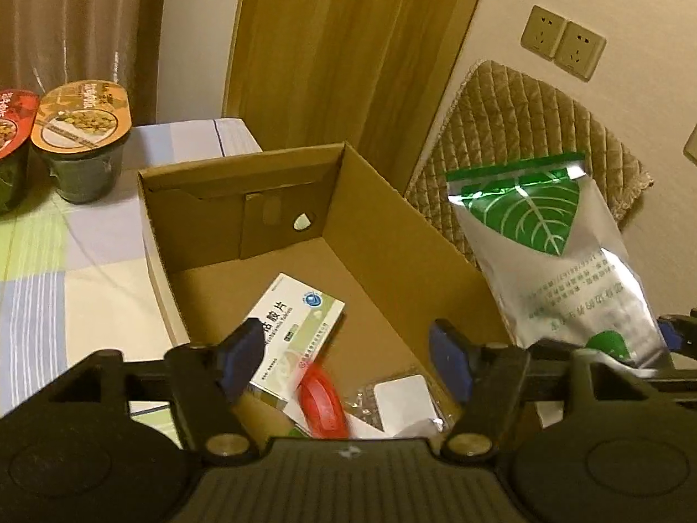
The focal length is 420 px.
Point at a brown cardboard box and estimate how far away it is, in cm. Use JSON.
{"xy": [220, 234], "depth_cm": 39.5}
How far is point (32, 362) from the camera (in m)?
0.269
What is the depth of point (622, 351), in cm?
14.0
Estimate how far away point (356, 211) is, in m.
0.424
